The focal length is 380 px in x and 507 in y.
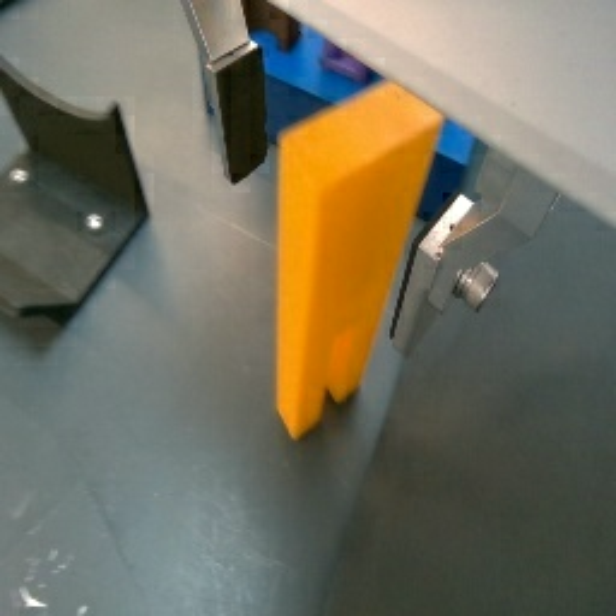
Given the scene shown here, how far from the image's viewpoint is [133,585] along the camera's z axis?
19.0 centimetres

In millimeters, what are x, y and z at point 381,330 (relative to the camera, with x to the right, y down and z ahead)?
(56, 12, 261)

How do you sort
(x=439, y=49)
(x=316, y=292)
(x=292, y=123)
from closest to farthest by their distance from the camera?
(x=439, y=49) < (x=316, y=292) < (x=292, y=123)

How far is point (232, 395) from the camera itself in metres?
0.236

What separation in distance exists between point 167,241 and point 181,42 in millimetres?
212

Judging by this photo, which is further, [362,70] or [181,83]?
[181,83]

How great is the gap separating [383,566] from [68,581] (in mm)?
159

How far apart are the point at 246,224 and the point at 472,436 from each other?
0.642 ft

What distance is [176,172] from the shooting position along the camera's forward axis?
0.317 metres

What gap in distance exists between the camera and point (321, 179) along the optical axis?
0.104 metres

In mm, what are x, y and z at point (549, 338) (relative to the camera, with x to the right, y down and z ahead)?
(120, 11, 179)

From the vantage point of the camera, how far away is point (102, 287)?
264 millimetres

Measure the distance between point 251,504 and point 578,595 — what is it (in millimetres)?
148

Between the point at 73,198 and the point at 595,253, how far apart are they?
0.343 m

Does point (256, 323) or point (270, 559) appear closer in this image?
point (270, 559)

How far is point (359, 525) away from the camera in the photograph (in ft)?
0.643

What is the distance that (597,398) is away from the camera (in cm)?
15.0

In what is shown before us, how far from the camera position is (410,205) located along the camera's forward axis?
0.467 feet

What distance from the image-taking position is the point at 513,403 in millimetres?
174

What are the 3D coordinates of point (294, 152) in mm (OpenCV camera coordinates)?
(-2, -34, 109)

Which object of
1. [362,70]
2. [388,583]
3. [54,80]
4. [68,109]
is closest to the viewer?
[388,583]

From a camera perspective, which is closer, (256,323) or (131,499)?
(131,499)

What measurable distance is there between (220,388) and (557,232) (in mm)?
211
